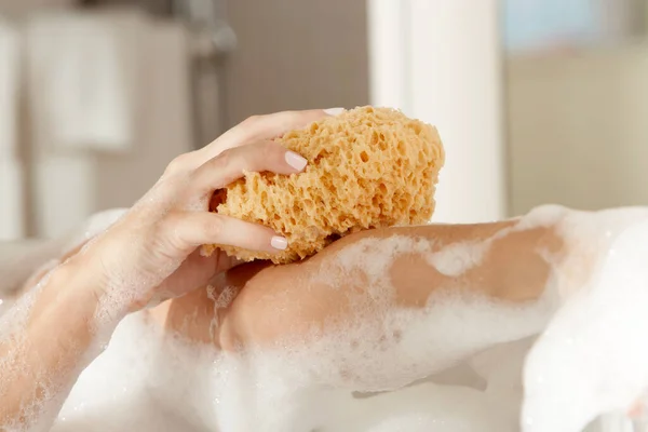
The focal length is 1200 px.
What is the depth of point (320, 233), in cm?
64.0
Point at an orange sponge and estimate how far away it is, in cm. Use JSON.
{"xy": [341, 183], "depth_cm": 61.6}
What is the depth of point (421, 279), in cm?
61.6
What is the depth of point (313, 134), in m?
0.635
